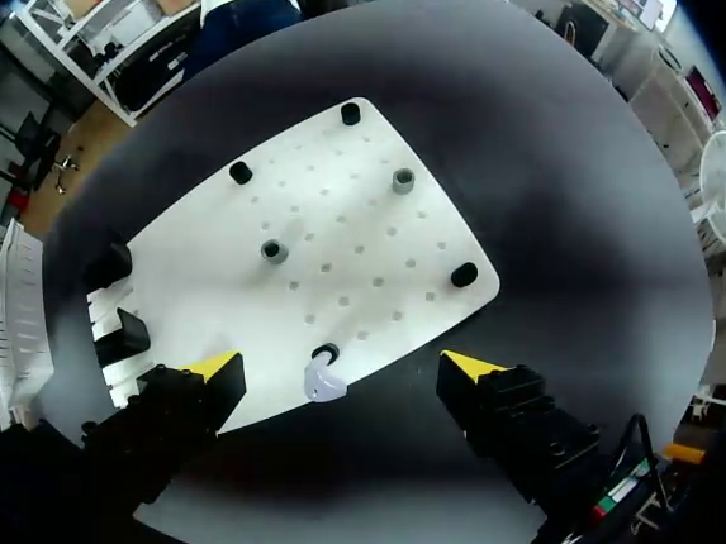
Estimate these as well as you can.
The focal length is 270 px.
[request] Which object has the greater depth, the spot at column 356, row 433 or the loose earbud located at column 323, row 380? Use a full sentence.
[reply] Measured from the camera, the farther of the spot at column 356, row 433 and the loose earbud located at column 323, row 380 is the spot at column 356, row 433.
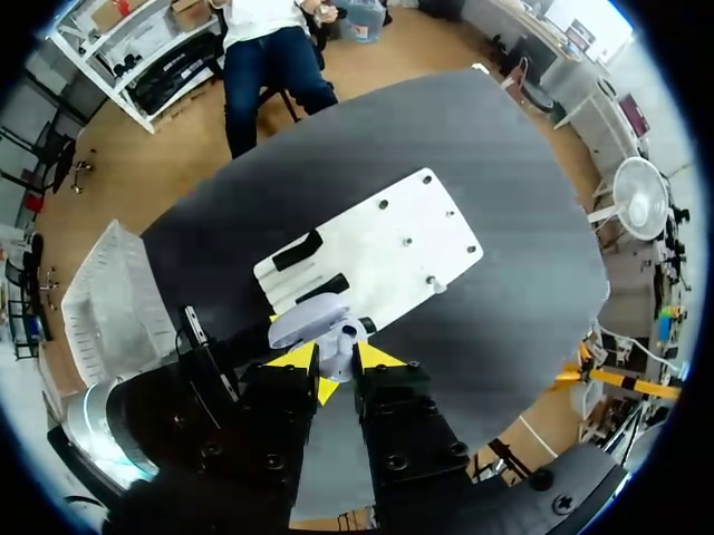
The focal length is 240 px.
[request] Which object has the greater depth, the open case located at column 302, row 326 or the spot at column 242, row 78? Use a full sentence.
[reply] Measured from the camera, the farther of the open case located at column 302, row 326 and the spot at column 242, row 78 is the spot at column 242, row 78.
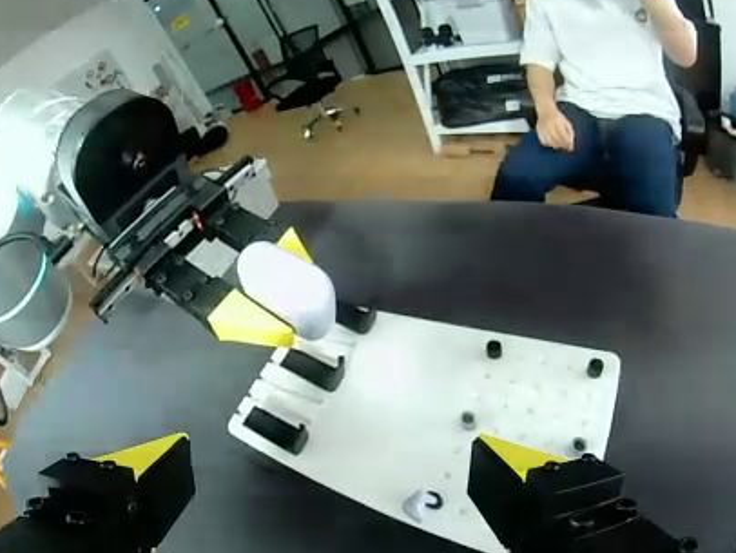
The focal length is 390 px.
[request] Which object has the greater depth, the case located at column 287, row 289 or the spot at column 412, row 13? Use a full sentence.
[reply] Measured from the camera, the farther of the case located at column 287, row 289 and the spot at column 412, row 13 is the spot at column 412, row 13.
